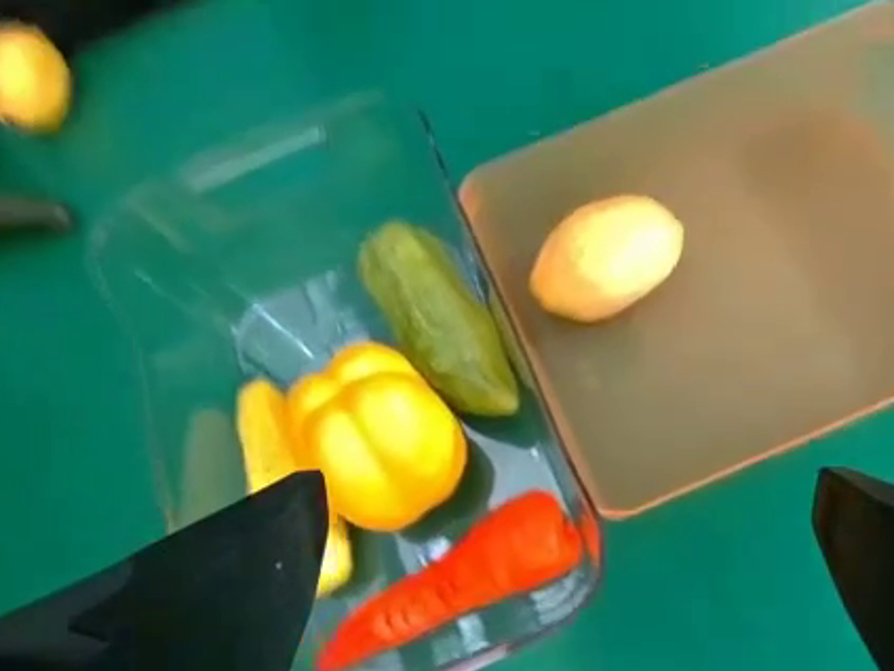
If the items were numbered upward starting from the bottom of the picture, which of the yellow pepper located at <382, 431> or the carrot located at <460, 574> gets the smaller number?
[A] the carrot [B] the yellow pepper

A

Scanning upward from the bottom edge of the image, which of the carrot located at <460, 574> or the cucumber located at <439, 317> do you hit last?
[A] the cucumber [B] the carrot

A

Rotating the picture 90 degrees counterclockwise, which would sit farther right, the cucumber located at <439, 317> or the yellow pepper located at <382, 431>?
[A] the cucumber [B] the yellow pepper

B

